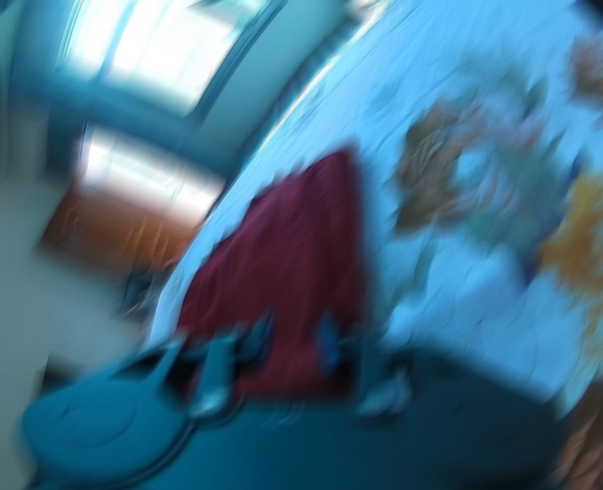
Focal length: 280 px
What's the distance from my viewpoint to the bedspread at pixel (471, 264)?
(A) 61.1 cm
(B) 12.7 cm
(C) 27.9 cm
(B) 12.7 cm
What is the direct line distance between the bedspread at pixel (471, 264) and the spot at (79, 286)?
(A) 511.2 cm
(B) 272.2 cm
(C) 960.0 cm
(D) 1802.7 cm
(B) 272.2 cm
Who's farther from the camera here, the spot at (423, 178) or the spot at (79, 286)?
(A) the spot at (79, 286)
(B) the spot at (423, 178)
(A) the spot at (79, 286)
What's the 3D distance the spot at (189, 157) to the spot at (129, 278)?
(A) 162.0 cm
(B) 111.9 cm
(B) 111.9 cm
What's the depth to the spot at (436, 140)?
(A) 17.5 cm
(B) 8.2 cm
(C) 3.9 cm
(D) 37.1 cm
(A) 17.5 cm
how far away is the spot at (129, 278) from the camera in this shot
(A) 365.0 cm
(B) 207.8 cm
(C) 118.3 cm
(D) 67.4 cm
(B) 207.8 cm
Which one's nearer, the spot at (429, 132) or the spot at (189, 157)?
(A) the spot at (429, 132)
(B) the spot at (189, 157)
(A) the spot at (429, 132)
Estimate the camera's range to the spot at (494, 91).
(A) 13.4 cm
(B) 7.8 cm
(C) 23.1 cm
(A) 13.4 cm
